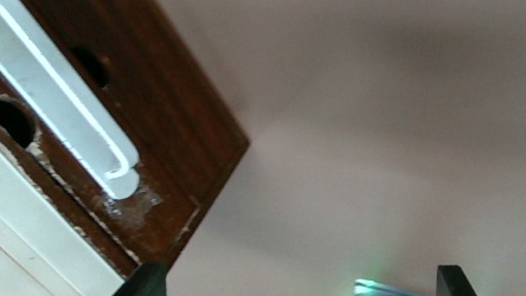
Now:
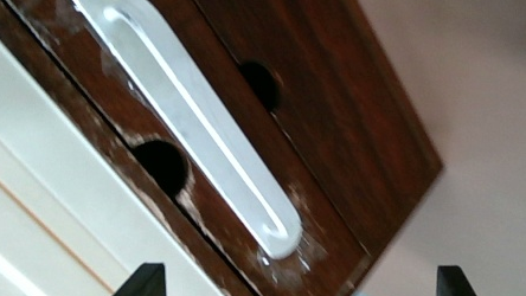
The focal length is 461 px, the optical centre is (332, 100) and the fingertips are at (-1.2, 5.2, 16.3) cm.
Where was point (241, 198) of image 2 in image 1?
[84, 148]
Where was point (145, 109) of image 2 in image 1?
out of view
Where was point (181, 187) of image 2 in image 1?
[31, 141]
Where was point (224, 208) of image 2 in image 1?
[70, 158]
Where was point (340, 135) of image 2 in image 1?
[162, 109]
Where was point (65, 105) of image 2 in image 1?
out of view
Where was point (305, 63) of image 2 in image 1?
[126, 52]
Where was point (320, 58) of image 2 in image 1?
[138, 49]
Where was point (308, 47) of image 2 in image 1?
[128, 40]
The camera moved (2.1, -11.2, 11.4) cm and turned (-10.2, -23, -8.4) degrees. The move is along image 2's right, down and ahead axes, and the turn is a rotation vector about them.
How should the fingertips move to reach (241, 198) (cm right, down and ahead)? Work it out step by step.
Same point in image 1: (84, 148)
Lens distortion: small
With the camera's turn undone = (84, 148) rotated by (10.2, 23, 8.4) degrees = (291, 44)
Shift in y = 44 - 198 = -154 px
Pixels from centre = 44 - 100 = -56 px
Depth = (focal length * move down - pixels from centre * move ahead) / shift = (461 * (-11.2) - (-56) * 11.4) / (-154) = (-5163.2 - (-638.4)) / (-154) = -4524.8 / (-154) = 29.4 cm
Right of the camera = (x - centre x) * depth / focal length = (241 - 332) * 29.4 / 461 = -5.8 cm
Down from the camera = (y - centre y) * depth / focal length = (198 - 100) * 29.4 / 461 = 6.2 cm
Offset = (right, down, depth) - fingertips = (-5.8, 6.2, 29.4) - (-1.2, 5.2, 16.3) = (-4.6, 1.0, 13.1) cm
Between the fingers? no
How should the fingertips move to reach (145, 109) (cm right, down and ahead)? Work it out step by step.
Same point in image 1: out of view, so can't triangulate
Depth by eye: about 25.8 cm
Right of the camera = (x - centre x) * depth / focal length = (145 - 332) * 25.8 / 461 = -10.5 cm
Down from the camera = (y - centre y) * depth / focal length = (109 - 100) * 25.8 / 461 = 0.5 cm
Offset = (right, down, depth) - fingertips = (-10.5, 0.5, 25.8) - (-1.2, 5.2, 16.3) = (-9.3, -4.7, 9.5) cm
Between the fingers? no
